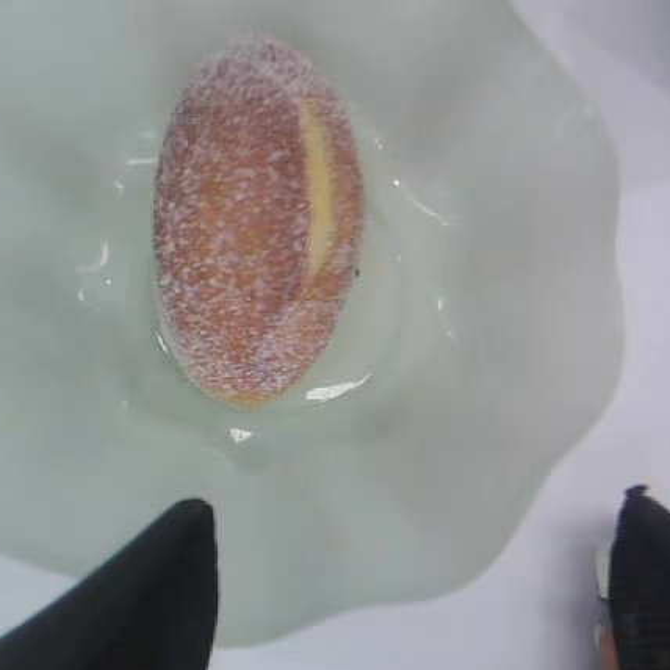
[request] Operator check: the plate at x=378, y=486 left or right of TCP?
[reply] left
[request] camera to the plate distance pls
In cm, please. Number only.
[reply] 27.0
